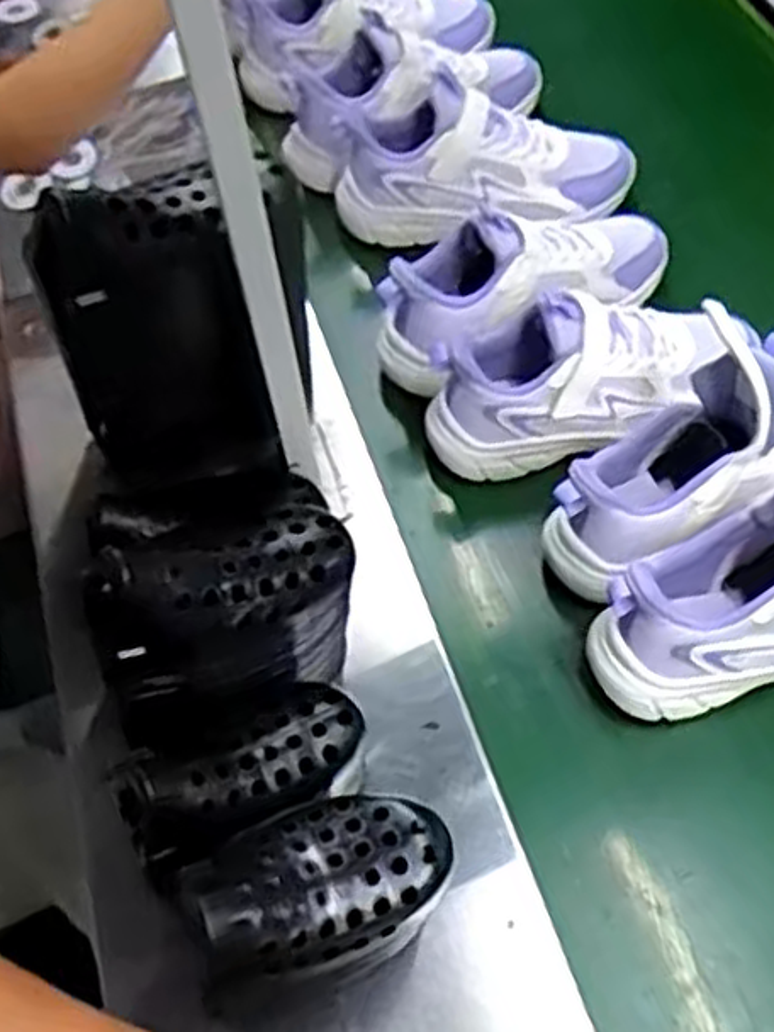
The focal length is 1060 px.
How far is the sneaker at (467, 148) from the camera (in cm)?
92.2
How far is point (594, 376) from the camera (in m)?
0.727
